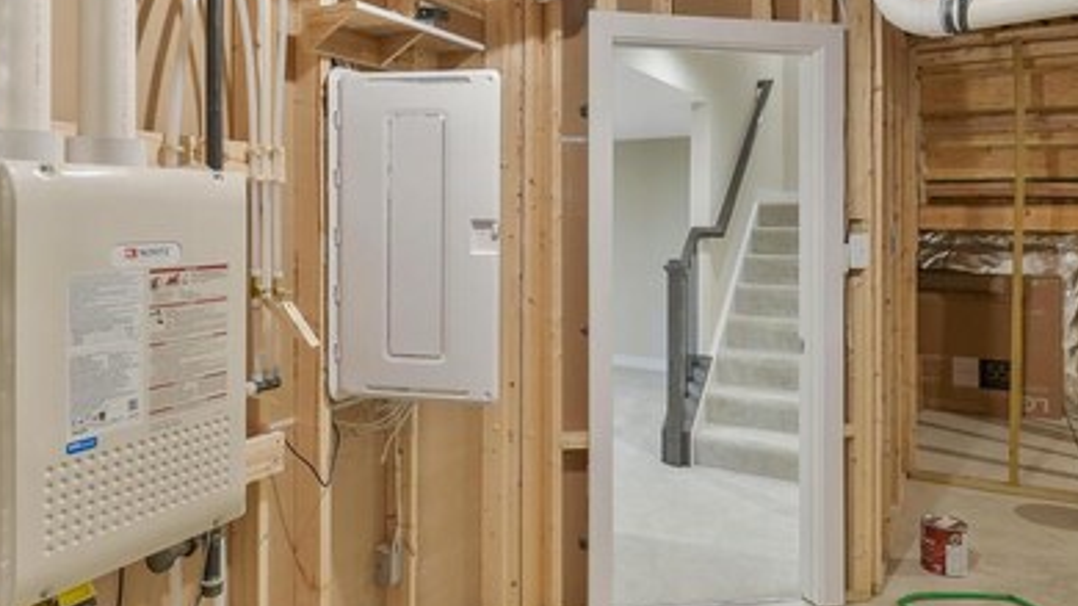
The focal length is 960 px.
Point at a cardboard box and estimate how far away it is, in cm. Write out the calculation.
Position in the image: (988, 344)
Opposite edges: (921, 300), (1065, 397)
Size in pixels = √((1065 - 921)² + (397 - 300)²) = 174 px
Physical size ≈ 90.3 cm
Distance from the camera = focal length · physical size / size in pixels = 960 · 90.3 / 174 = 498.2 cm
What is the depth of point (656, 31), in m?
2.844
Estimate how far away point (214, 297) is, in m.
1.456
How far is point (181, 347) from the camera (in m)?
1.412
